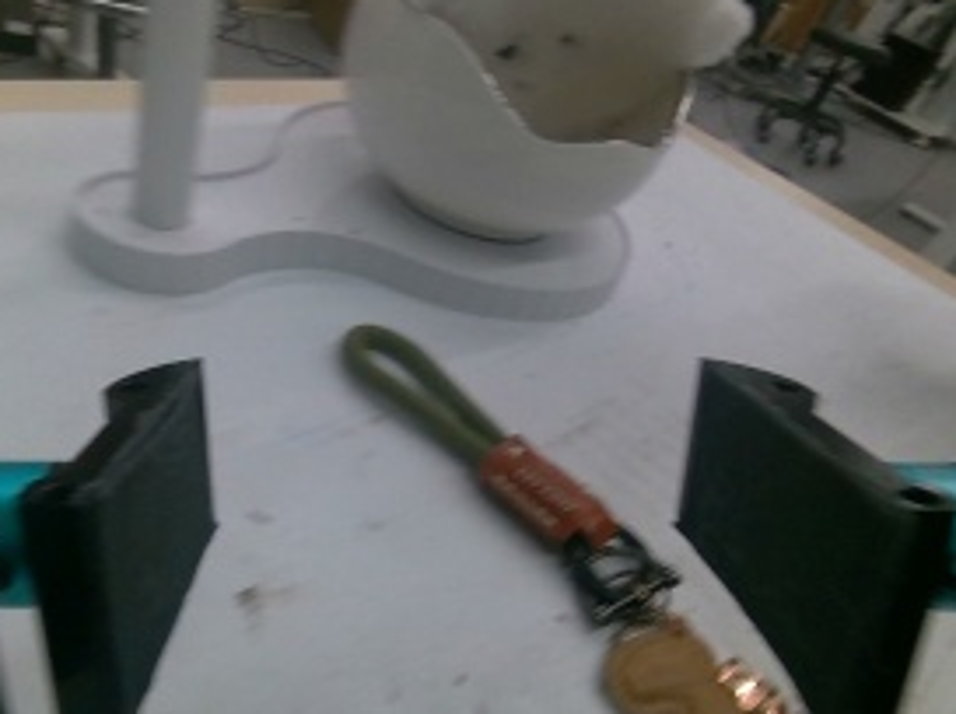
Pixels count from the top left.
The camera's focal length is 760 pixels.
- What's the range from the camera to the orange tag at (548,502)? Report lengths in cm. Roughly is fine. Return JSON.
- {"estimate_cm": 21}
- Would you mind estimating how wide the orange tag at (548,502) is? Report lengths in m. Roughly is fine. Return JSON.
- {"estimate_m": 0.02}
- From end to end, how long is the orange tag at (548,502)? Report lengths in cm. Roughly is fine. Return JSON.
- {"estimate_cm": 4}
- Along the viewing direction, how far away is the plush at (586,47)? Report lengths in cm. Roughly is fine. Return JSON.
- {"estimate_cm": 28}
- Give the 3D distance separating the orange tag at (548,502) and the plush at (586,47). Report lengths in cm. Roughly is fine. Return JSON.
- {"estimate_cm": 17}
